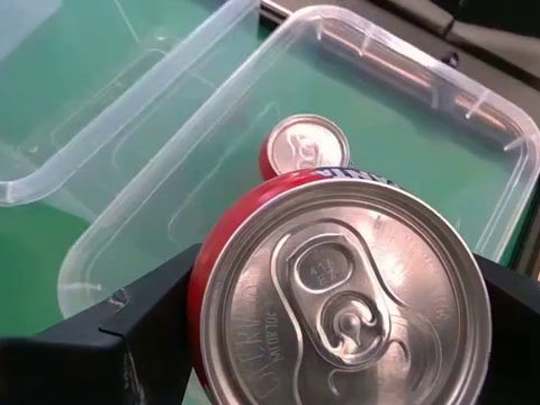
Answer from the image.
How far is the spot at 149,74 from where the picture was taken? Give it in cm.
It's 23.1cm away.
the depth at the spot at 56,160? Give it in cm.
Around 21.1cm.
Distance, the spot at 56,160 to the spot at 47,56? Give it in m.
I get 0.276m.
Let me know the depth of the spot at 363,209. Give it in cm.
7.7cm from the camera.
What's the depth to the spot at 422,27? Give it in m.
That's 1.501m.
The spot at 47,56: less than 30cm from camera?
no
